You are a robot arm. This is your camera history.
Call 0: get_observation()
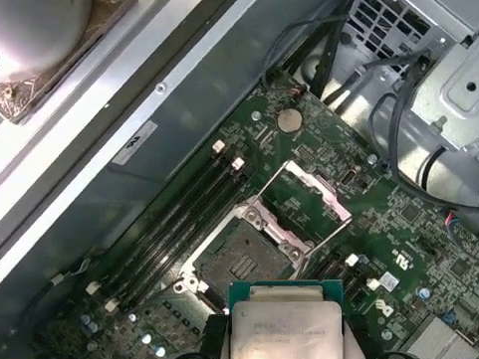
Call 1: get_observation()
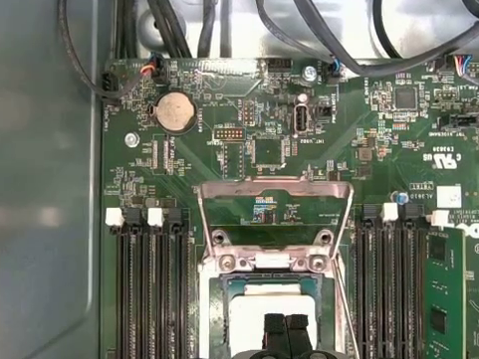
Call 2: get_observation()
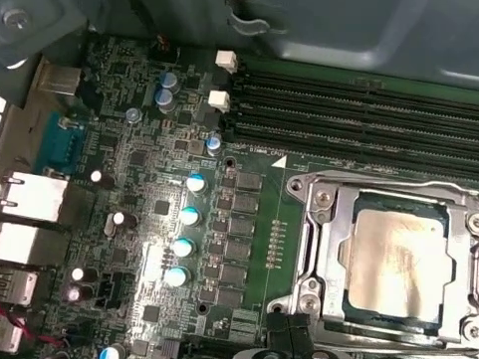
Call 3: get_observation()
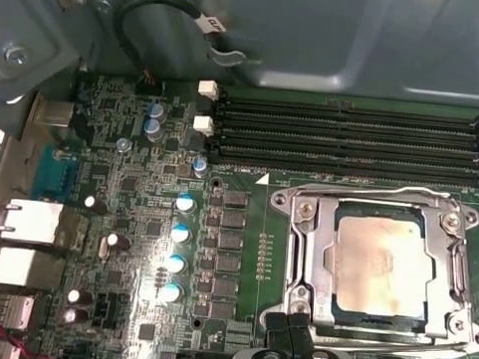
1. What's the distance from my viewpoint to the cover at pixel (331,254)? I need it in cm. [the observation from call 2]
16.8
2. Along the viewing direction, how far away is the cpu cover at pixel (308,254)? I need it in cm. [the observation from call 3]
17.8
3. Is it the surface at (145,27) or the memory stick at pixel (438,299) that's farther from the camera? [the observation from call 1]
surface at (145,27)
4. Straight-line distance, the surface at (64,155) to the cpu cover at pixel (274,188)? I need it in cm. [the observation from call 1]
9.9
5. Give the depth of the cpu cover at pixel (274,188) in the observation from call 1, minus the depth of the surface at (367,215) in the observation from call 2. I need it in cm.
3.1
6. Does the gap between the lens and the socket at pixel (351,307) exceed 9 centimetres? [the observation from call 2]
Yes
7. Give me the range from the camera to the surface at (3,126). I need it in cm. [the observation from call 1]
13.8
